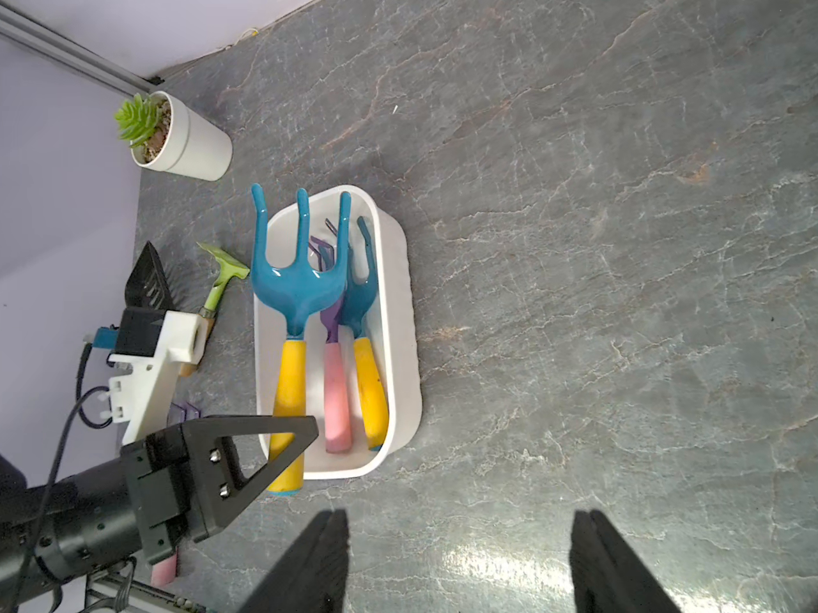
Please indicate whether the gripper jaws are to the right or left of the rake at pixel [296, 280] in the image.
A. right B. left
A.
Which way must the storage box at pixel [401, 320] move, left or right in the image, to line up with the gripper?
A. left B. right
B.
